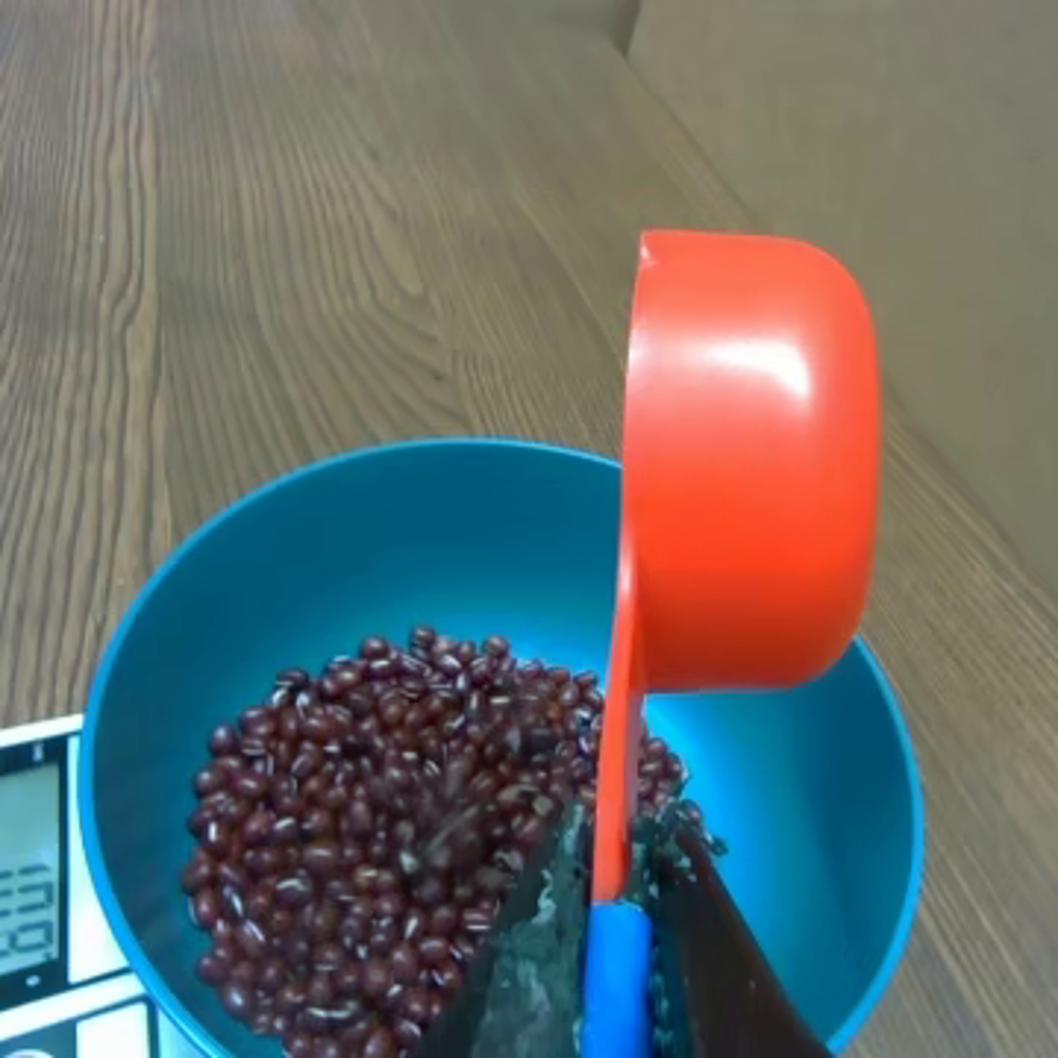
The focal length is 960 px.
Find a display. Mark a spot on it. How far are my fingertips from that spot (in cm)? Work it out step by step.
Where the fingertips would meet: at (643, 875), depth ≈ 9.5 cm
Display: at (10, 891), depth ≈ 22.1 cm
Forward = object depth - fingertip depth = 22.1 - 9.5 = 12.6 cm
Right of the fingertips ≈ -14.8 cm
Down from the fingertips ≈ 5.1 cm
Total distance = √(forward² + right² + down²) = √(12.6² + (-14.8)² + 5.1²) = 20.1 cm
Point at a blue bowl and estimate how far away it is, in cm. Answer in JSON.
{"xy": [448, 533], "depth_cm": 26.0}
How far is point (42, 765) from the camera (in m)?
0.243
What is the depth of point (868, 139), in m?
0.551
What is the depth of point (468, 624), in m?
0.276
